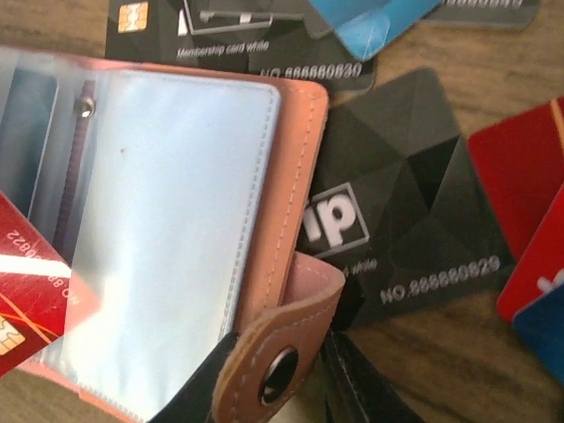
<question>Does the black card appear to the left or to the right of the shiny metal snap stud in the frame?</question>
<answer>right</answer>
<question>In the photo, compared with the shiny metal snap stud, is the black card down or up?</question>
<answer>up</answer>
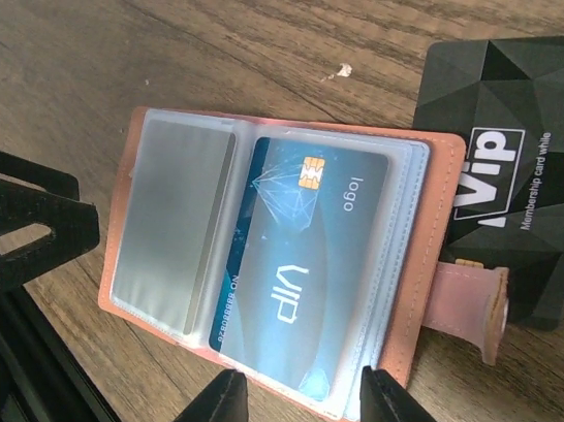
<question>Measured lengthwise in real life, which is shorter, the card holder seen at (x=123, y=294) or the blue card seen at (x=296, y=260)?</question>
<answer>blue card</answer>
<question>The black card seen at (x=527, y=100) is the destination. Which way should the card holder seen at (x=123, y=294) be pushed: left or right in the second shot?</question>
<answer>right</answer>
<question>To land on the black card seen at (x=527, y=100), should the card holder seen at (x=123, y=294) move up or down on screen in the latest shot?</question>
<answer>up</answer>
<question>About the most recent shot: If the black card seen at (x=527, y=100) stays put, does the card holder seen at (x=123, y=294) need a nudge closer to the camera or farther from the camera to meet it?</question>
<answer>closer</answer>
